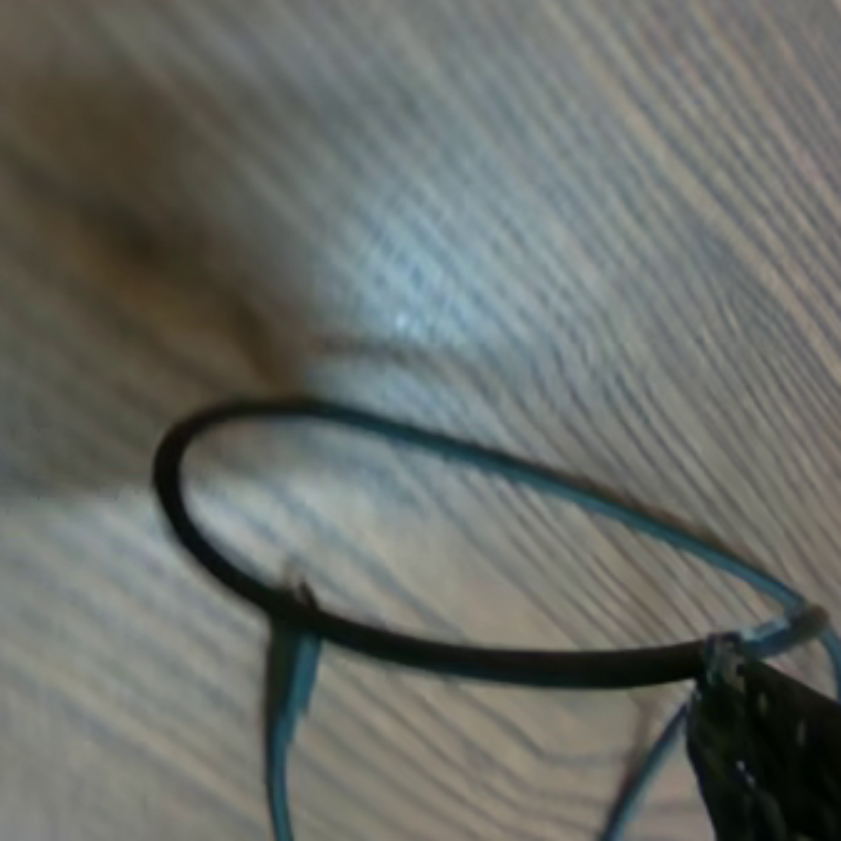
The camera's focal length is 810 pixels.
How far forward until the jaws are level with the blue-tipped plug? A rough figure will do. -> About 66 millimetres.
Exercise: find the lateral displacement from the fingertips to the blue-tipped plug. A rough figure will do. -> 3 millimetres left.
